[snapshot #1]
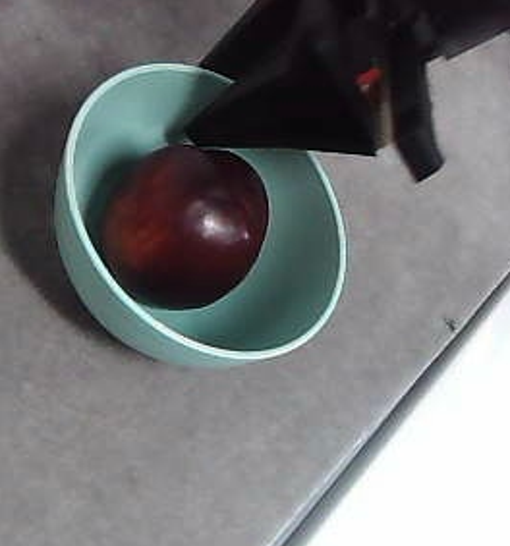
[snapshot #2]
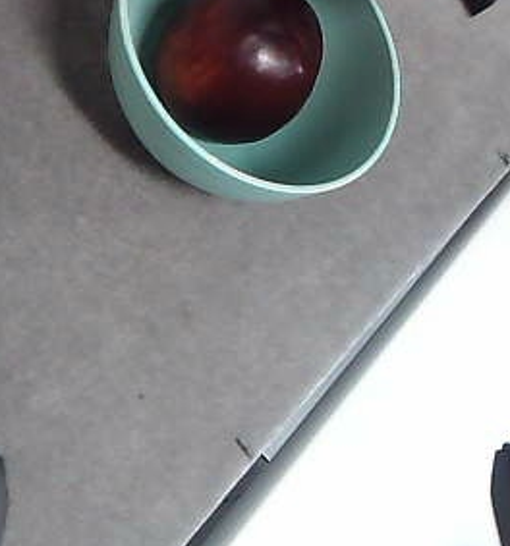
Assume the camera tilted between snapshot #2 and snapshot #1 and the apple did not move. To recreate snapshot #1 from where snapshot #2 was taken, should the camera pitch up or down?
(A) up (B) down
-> A
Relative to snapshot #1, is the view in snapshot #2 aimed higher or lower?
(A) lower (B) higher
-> A
